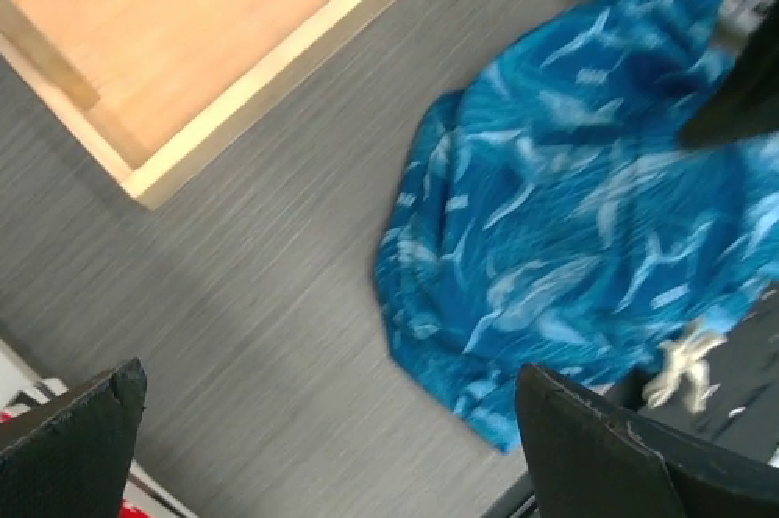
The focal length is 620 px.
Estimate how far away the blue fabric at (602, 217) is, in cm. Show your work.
Real size ≈ 23.0 cm
Edges: (490, 65), (683, 326)
Size in the image = √((683 − 490)² + (326 − 65)²) = 325 px
Depth = focal length × real size / size in the image = 620 × 23.0 / 325 = 43.9 cm
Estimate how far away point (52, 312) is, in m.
0.479
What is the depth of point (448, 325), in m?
0.431
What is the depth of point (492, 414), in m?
0.464
